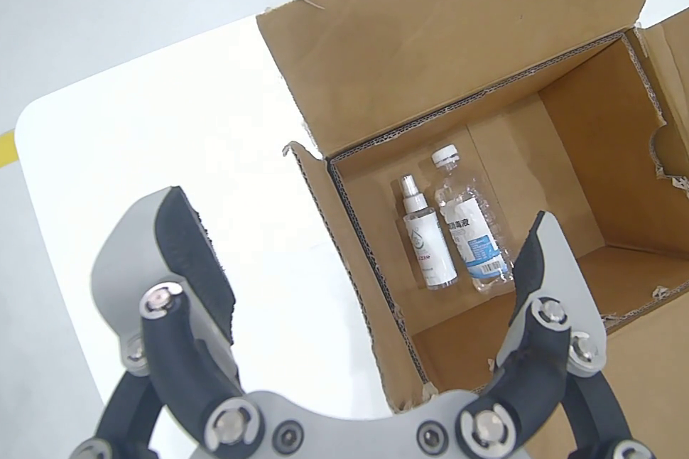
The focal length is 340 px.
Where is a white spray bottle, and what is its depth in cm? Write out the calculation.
Pixel: (427, 246)
Edge pixels: (405, 175), (444, 286)
Size in pixels = sqrt((444 - 405)^2 + (286 - 175)^2) = 118 px
Real size: about 13.9 cm
Depth = focal length * real size / size in pixels = 340 * 13.9 / 118 = 40.1 cm
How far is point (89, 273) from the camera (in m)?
0.423
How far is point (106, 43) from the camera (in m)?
1.051
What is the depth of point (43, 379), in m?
1.030
